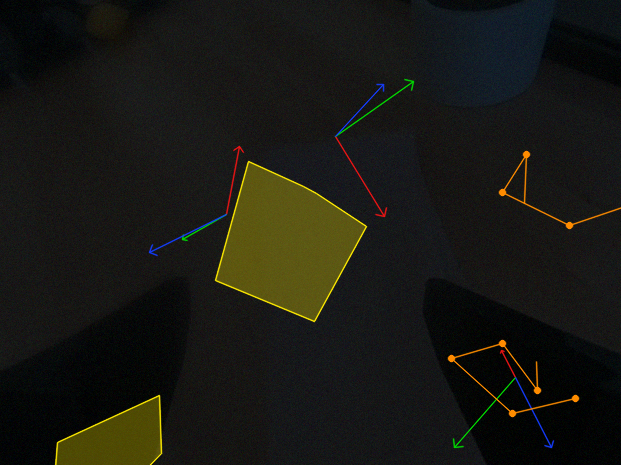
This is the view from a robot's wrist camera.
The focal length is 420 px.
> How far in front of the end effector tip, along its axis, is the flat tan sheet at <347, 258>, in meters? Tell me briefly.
Around 0.142 m forward.
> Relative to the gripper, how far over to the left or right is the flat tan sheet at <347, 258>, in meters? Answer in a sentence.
That's 0.031 m right.
